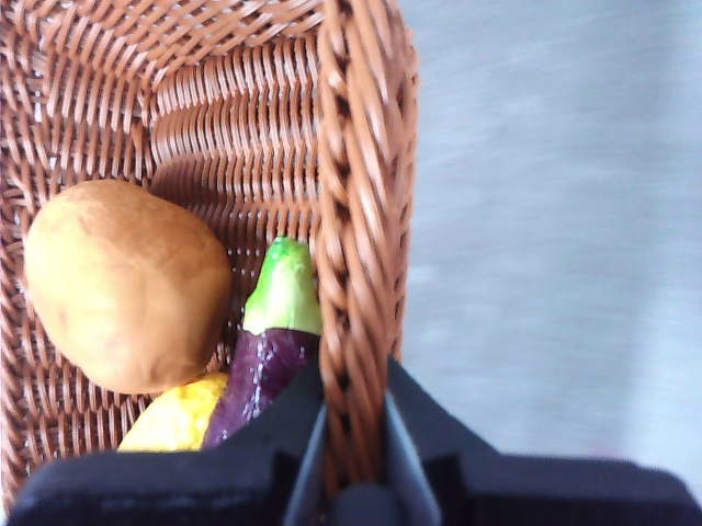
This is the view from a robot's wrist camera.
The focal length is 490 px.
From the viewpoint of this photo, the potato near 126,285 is 16.0 cm away.
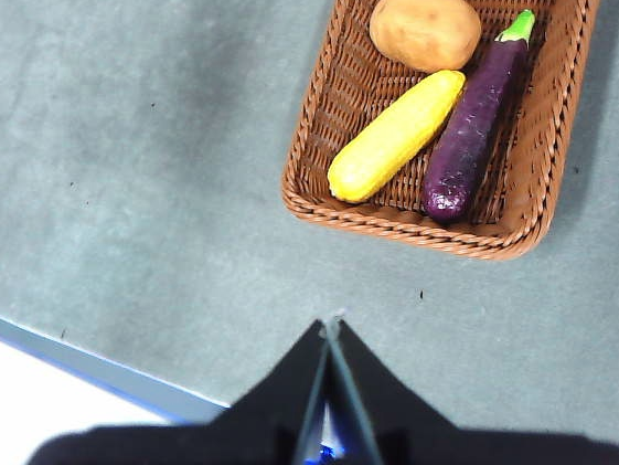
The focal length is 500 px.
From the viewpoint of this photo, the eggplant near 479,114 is 35.3 cm away.
